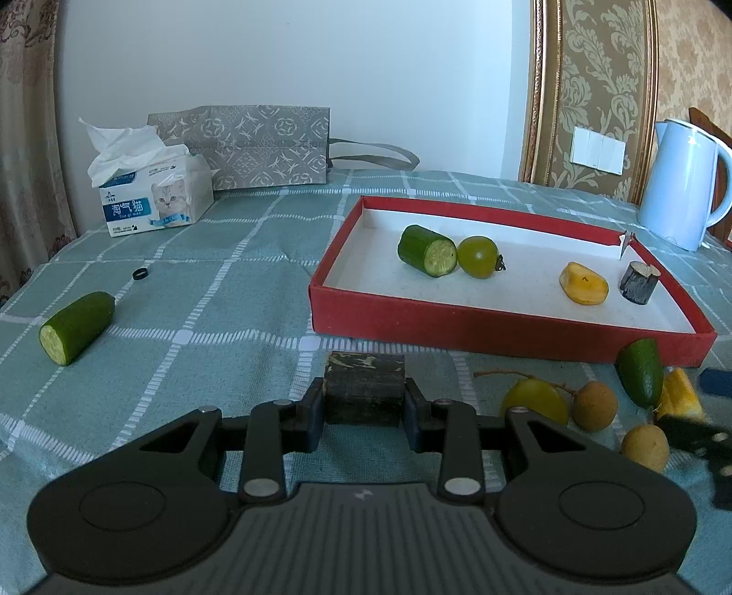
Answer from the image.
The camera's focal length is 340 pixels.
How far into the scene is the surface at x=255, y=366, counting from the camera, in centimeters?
18.6 centimeters.

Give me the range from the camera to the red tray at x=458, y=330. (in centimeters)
18.9 centimeters.

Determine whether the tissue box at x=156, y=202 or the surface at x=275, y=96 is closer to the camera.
The tissue box at x=156, y=202.

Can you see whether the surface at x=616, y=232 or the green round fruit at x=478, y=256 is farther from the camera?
The surface at x=616, y=232.

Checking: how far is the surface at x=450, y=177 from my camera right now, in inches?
21.9 inches.

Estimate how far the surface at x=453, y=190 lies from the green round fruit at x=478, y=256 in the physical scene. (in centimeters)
28.6 centimeters.

